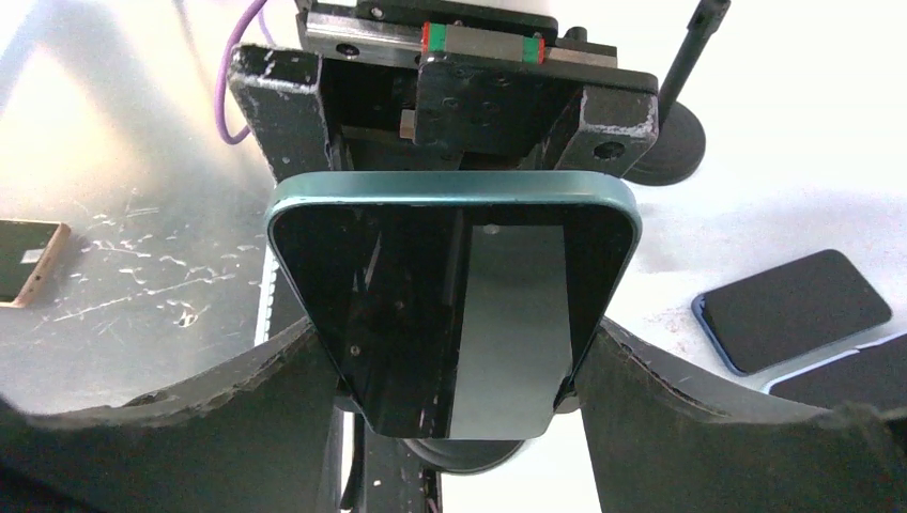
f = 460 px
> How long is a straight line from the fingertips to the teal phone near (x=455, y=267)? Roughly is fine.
Estimated at 6 cm.
